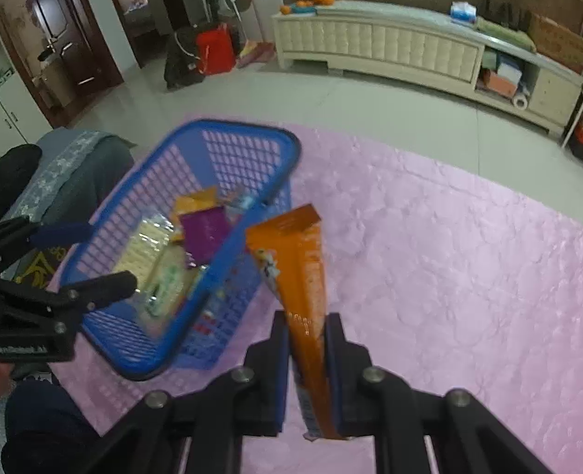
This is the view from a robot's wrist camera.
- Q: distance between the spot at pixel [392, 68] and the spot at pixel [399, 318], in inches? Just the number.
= 56.0
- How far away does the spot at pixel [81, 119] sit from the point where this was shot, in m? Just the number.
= 1.942
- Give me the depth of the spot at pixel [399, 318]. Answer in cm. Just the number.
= 28.6
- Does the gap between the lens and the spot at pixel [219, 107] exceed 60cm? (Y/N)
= Y.
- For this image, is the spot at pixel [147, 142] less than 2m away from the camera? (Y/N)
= Y.
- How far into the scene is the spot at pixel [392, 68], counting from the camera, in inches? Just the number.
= 48.7
